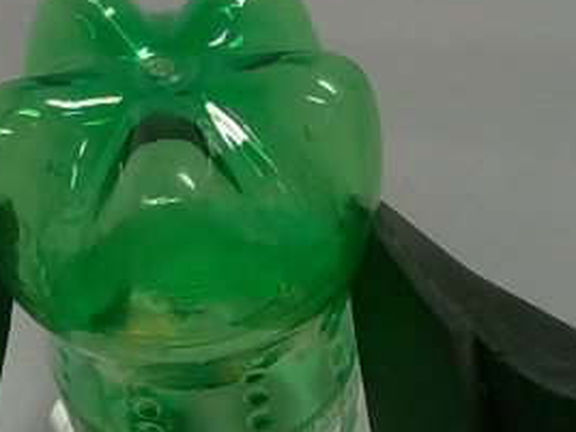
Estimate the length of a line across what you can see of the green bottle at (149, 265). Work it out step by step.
Real size ≈ 5.3 cm
Opposite edges: (6, 280), (363, 245)
Size in the image = √((363 - 6)² + (280 - 245)²) = 359 px
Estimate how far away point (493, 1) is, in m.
0.53
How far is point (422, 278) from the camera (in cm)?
10.5
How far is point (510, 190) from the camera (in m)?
0.60
